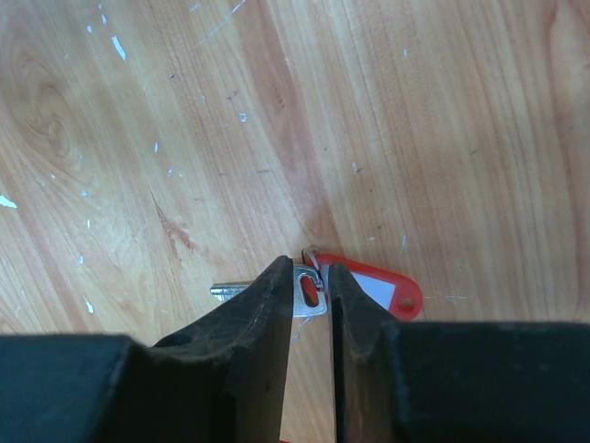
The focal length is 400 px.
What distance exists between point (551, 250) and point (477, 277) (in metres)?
0.027

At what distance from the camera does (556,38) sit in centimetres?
10.9

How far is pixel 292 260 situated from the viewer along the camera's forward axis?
0.160 meters

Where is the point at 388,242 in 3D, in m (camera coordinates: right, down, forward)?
(0.035, 0.008, 0.147)

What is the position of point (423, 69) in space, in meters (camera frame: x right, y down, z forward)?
(0.041, -0.049, 0.123)

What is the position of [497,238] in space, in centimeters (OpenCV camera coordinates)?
(7.1, 0.6, 13.4)

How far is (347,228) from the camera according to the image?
14.9 cm

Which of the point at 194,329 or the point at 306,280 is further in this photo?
the point at 306,280

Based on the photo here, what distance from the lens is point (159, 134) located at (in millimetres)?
160

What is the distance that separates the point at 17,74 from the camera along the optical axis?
0.556 ft

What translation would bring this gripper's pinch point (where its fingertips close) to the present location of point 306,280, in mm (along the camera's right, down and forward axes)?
(-1, 6, 8)

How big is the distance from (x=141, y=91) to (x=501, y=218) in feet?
0.461

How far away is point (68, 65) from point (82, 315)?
0.396 ft

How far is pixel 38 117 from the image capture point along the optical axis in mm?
174

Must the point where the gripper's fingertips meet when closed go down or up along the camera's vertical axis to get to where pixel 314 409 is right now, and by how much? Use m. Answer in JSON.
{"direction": "down", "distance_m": 0.071}

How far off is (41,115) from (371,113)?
0.138 metres

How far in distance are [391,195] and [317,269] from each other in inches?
1.62

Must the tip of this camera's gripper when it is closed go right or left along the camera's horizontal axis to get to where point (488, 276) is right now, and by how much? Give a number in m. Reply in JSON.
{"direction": "right", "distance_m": 0.065}

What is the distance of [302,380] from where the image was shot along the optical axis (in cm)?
18.2

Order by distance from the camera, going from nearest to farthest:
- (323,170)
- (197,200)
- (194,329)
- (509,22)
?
1. (194,329)
2. (509,22)
3. (323,170)
4. (197,200)

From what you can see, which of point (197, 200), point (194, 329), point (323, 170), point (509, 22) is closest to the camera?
point (194, 329)

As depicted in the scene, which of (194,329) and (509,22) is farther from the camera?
(509,22)

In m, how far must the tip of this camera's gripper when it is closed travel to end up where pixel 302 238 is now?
0.013

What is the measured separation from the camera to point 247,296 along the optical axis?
10.8cm

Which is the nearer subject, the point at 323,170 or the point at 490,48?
the point at 490,48

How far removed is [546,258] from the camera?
0.131 m

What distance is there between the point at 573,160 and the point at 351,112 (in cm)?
7.3
